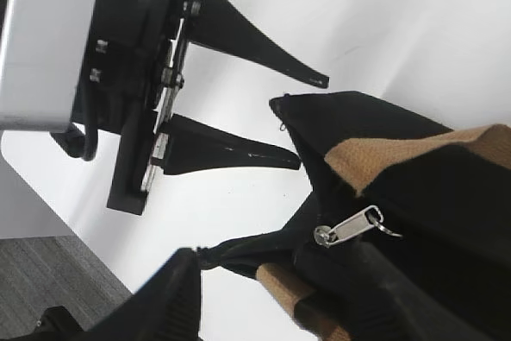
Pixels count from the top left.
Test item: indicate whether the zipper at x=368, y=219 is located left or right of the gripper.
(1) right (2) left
1
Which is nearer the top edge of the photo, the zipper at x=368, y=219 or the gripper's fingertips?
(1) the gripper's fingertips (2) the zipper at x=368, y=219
2
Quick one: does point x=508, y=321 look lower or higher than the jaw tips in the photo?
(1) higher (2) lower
2
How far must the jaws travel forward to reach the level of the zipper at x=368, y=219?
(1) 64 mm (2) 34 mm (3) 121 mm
1
